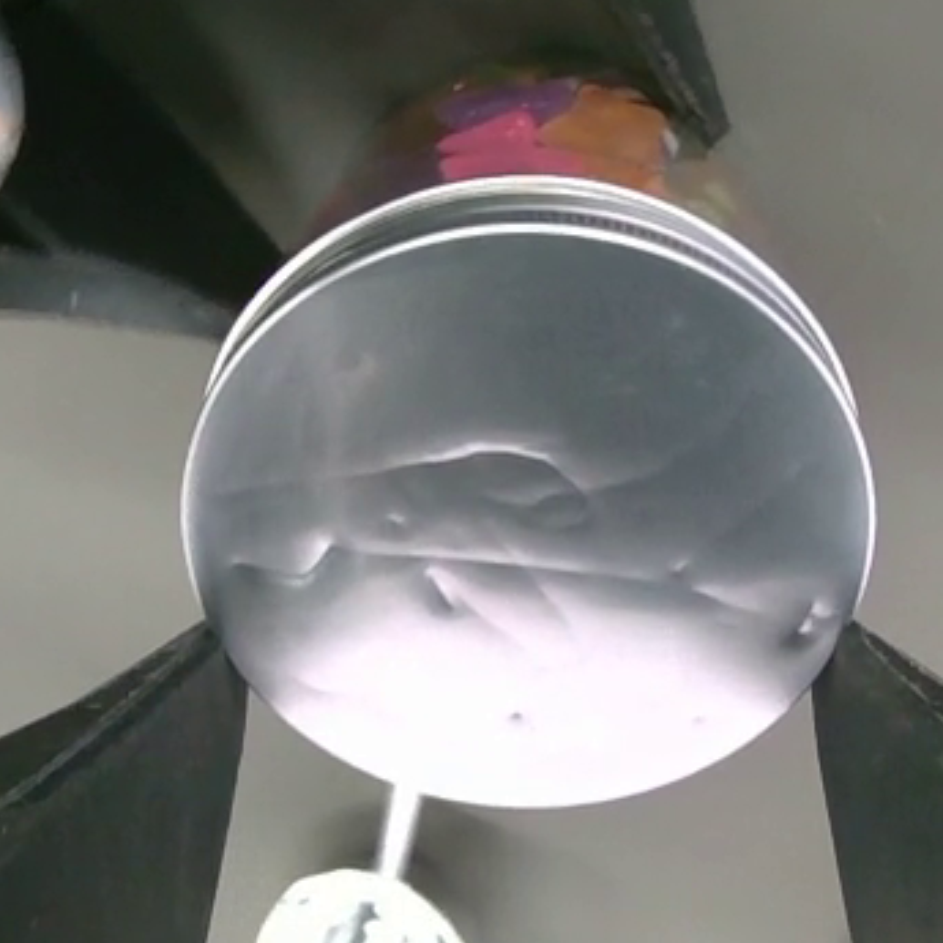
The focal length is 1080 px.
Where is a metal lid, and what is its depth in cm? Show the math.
Position in the image: (526, 479)
Edges: (184, 492), (870, 492)
Size in pixels = 870 - 184 = 686 px
Actual size: about 7.8 cm
Depth = focal length * actual size / size in pixels = 1080 * 7.8 / 686 = 12.3 cm
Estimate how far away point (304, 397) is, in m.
0.115
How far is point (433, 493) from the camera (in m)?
0.119
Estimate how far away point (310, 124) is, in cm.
19.9
